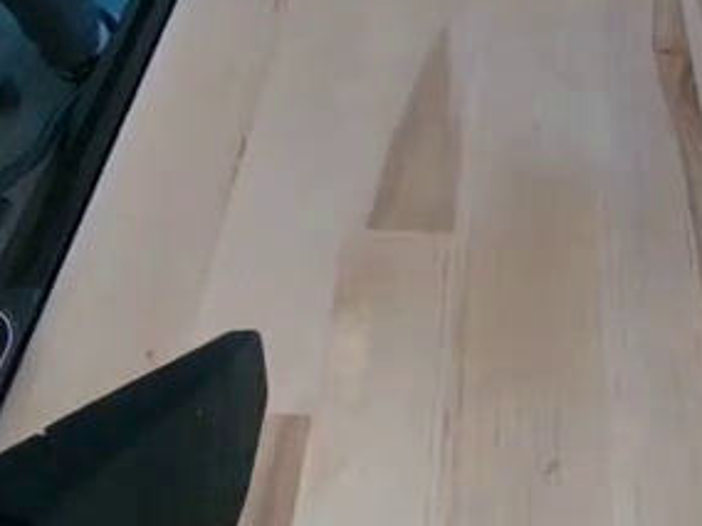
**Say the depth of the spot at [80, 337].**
27.2 cm

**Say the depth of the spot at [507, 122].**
30.6 cm

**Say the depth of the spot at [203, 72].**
33.9 cm

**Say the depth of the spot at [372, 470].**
23.4 cm

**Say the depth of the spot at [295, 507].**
23.1 cm

